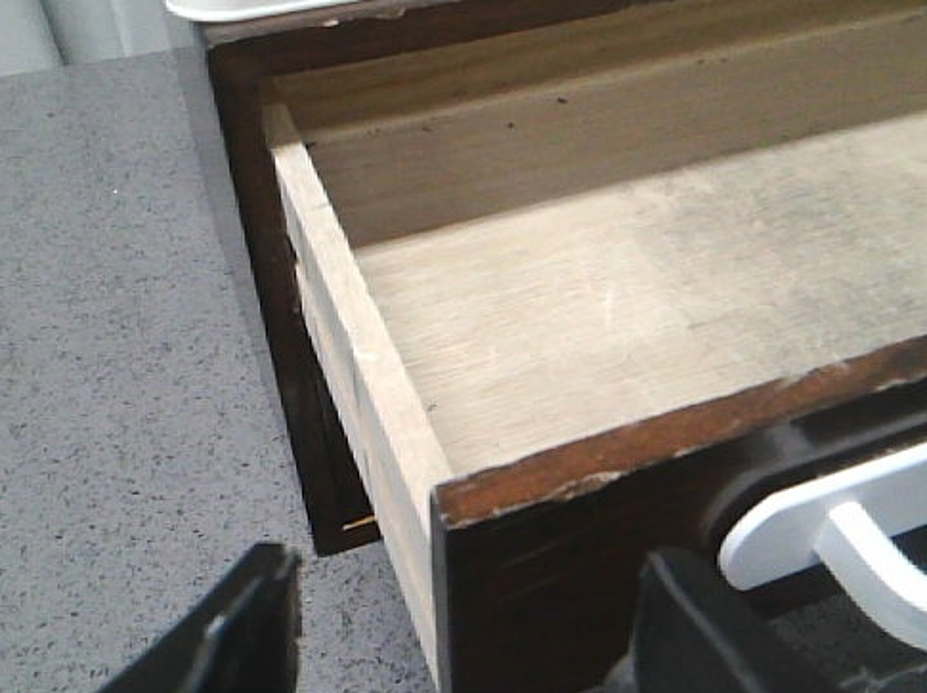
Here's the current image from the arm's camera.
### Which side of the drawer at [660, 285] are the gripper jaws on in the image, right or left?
left

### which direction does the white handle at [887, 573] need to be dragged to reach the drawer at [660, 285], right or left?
left

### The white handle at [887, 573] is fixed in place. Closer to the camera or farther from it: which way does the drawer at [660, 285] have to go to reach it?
closer

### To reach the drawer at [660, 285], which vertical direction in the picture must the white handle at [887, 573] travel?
up

